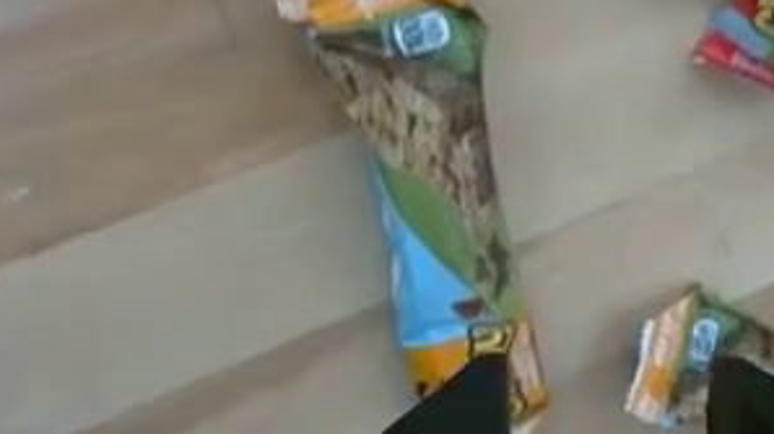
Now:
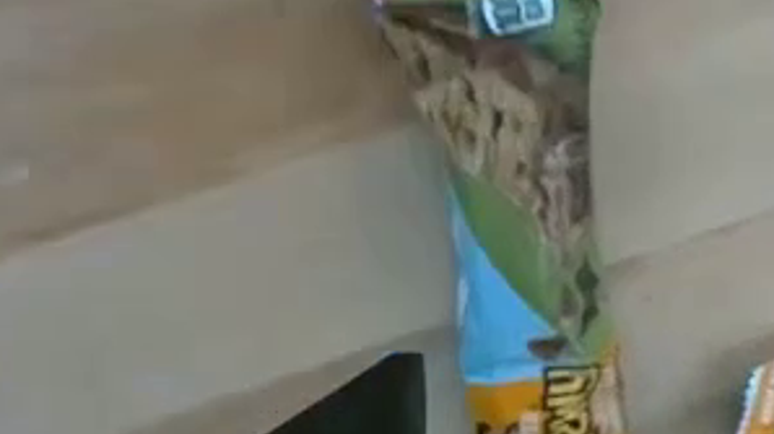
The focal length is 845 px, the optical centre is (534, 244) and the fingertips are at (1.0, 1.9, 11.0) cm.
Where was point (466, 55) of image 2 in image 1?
[384, 72]
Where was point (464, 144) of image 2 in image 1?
[387, 142]
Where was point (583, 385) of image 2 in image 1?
[502, 340]
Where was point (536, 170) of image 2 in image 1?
[445, 159]
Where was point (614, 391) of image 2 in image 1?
[529, 347]
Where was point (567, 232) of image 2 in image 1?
[477, 211]
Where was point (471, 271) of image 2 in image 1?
[401, 249]
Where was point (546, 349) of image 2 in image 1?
[468, 310]
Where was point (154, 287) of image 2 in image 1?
[137, 284]
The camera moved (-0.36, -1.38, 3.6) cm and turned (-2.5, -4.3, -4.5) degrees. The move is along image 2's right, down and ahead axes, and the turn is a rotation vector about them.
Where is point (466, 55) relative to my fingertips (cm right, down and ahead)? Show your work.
Match in image 1: (384, 72)
Lens distortion: small
Corrected for the turn = (384, 72) rotated by (2.5, 4.3, 4.5) degrees = (463, 26)
Shift in y = 26 - 55 = -29 px
Pixels from centre = 26 - 244 = -218 px
Depth = (focal length · move down - pixels from centre · move ahead) / shift = (845 · (-1.38) - (-218) · 3.6) / (-29) = (-1166.1 - (-784.8)) / (-29) = -381.3 / (-29) = 13.1 cm
Right of the camera = (x - centre x) · depth / focal length = (466 - 534) · 13.1 / 845 = -1.1 cm
Down from the camera = (y - centre y) · depth / focal length = (55 - 244) · 13.1 / 845 = -2.9 cm
Offset = (right, down, depth) - fingertips = (-1.1, -2.9, 13.1) - (1.0, 1.9, 11.0) = (-2.1, -4.8, 2.1) cm
Between the fingers? no
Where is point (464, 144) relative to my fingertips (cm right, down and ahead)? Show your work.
Match in image 1: (387, 142)
Lens distortion: small
Corrected for the turn = (387, 142) rotated by (2.5, 4.3, 4.5) degrees = (461, 97)
Shift in y = 97 - 144 = -47 px
Pixels from centre = 97 - 244 = -147 px
Depth = (focal length · move down - pixels from centre · move ahead) / shift = (845 · (-1.38) - (-147) · 3.6) / (-47) = (-1166.1 - (-529.2)) / (-47) = -636.9 / (-47) = 13.6 cm
Right of the camera = (x - centre x) · depth / focal length = (464 - 534) · 13.6 / 845 = -1.1 cm
Down from the camera = (y - centre y) · depth / focal length = (144 - 244) · 13.6 / 845 = -1.6 cm
Offset = (right, down, depth) - fingertips = (-1.1, -1.6, 13.6) - (1.0, 1.9, 11.0) = (-2.1, -3.5, 2.6) cm
Between the fingers? no
